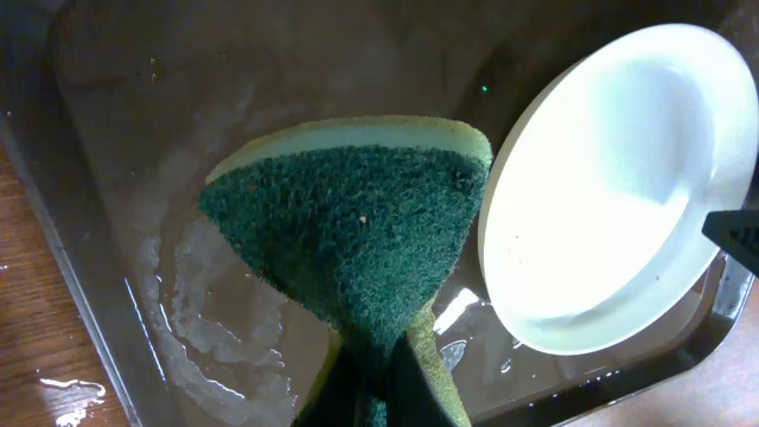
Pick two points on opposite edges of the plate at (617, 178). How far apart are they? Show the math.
Actual size ≈ 19.2 cm
Opposite edges: (533, 347), (698, 26)
Size in pixels = √((698 − 533)² + (347 − 26)²) = 361 px
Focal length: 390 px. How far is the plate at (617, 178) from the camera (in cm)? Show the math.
Distance from the camera = focal length × actual size / size in pixels = 390 × 19.2 / 361 = 20.7 cm
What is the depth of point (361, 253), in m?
0.078
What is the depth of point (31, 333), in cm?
15.8
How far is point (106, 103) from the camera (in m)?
0.139
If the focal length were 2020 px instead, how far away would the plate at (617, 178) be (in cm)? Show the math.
Distance from the camera = focal length × actual size / size in pixels = 2020 × 19.2 / 361 = 107.4 cm
